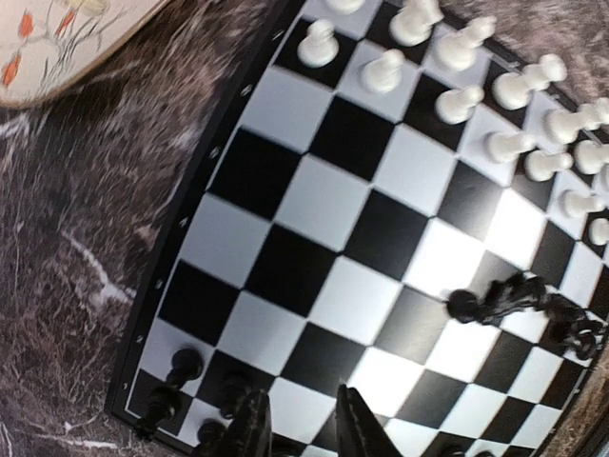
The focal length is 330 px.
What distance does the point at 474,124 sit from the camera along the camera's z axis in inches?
5.32

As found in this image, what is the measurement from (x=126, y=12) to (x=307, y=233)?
0.523 ft

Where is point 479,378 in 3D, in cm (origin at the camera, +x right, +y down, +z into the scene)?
(9.6, 7.8, 14.1)

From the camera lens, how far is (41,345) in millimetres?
160

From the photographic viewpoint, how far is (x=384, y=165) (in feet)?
0.449

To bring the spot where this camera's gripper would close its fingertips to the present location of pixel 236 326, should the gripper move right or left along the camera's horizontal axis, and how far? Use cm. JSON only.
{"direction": "left", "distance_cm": 2.9}

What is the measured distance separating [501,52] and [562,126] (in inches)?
1.99

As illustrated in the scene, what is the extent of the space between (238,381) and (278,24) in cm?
16.9

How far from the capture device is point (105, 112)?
153 millimetres

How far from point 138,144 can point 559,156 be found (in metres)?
0.207

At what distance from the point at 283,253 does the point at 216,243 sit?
2.9 centimetres

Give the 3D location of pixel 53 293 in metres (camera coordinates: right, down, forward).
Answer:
(-0.147, 0.039, 0.158)

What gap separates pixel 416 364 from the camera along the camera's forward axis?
0.461 feet

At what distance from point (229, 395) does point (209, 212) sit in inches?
3.30

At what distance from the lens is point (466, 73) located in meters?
0.134

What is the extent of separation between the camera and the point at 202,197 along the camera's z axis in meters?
0.139

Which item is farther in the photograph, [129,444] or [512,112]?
[129,444]

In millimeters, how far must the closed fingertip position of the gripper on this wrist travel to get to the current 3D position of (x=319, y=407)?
60

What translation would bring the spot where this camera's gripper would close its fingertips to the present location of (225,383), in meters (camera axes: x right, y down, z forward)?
(-0.036, 0.018, 0.047)

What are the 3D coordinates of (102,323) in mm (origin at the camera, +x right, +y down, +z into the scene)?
(-110, 53, 158)

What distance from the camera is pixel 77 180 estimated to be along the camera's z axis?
0.154m

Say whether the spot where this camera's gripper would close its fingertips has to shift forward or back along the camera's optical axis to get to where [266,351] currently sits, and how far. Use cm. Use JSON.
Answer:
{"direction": "forward", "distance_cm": 4.9}

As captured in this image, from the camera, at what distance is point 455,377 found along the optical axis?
0.141 meters
